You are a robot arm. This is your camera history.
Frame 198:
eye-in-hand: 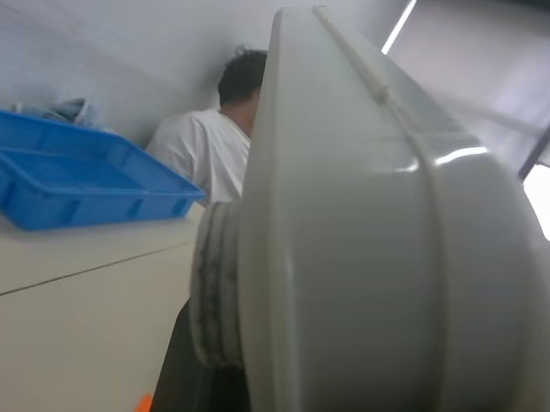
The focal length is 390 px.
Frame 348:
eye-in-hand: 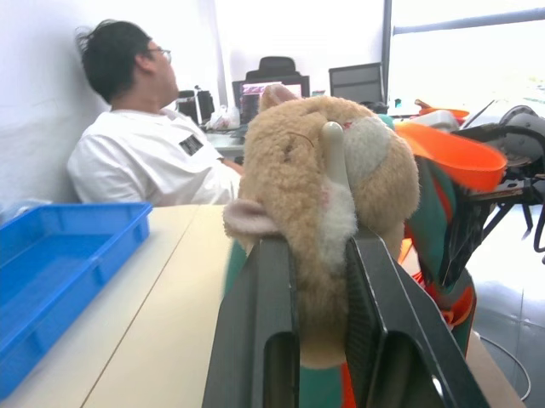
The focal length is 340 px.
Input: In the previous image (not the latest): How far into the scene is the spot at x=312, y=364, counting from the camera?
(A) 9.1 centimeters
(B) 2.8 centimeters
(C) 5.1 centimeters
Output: C
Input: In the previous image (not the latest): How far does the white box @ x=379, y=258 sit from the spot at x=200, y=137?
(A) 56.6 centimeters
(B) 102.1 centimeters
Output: B
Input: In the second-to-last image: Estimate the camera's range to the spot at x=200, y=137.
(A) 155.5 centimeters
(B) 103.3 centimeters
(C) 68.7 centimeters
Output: B
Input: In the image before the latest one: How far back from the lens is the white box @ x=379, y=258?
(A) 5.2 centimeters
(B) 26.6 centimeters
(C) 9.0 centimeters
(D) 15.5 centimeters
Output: A
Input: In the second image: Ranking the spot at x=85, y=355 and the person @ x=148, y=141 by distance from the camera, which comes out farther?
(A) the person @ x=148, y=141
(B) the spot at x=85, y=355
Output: A
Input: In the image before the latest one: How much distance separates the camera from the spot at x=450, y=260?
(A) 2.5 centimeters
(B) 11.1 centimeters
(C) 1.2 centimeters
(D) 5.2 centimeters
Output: D
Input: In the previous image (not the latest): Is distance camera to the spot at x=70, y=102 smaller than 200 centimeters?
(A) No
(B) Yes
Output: B
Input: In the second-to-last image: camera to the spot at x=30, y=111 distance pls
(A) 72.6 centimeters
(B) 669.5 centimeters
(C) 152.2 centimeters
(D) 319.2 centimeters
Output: A
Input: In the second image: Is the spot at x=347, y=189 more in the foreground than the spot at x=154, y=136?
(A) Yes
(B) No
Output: A
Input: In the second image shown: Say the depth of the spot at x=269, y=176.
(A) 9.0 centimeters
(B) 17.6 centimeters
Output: A
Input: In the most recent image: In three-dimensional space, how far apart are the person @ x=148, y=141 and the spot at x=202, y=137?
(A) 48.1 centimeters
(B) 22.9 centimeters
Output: B
